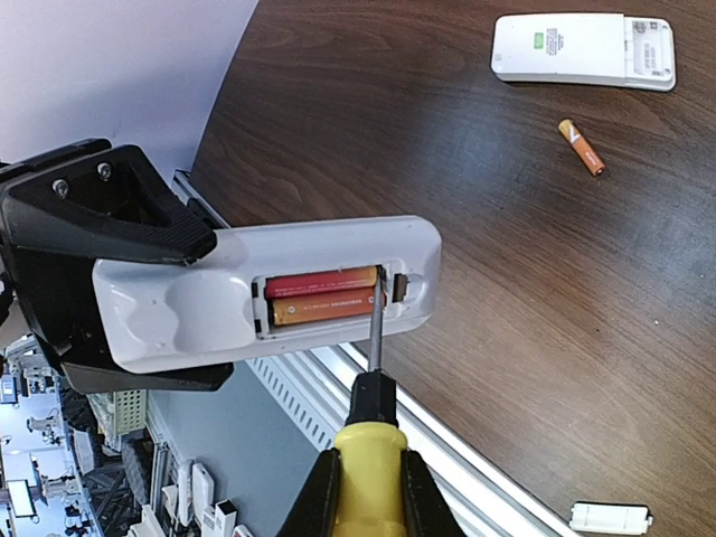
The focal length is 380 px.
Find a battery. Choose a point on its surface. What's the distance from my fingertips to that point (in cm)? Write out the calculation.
Where the fingertips would meet: at (369, 469), depth ≈ 9.2 cm
Battery: at (351, 279), depth ≈ 13.6 cm
Ahead = object depth − fingertip depth = 13.6 − 9.2 = 4.4 cm
Right of the fingertips ≈ -0.6 cm
Down from the fingertips ≈ -5.0 cm
Distance = √(ahead² + right² + down²) = √(4.4² + (-0.6)² + (-5.0)²) = 6.7 cm
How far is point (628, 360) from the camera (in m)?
0.20
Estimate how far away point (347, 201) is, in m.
0.36
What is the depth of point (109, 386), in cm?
12.9
